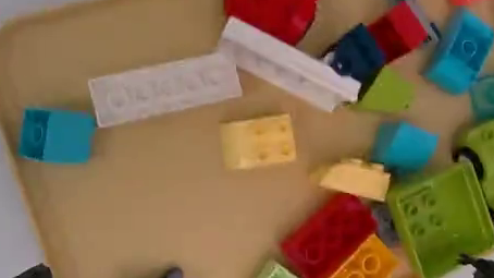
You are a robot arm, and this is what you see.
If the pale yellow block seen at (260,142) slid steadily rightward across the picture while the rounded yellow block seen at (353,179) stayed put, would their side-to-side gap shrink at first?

Yes

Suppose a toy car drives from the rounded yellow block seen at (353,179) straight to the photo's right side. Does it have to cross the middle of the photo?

No

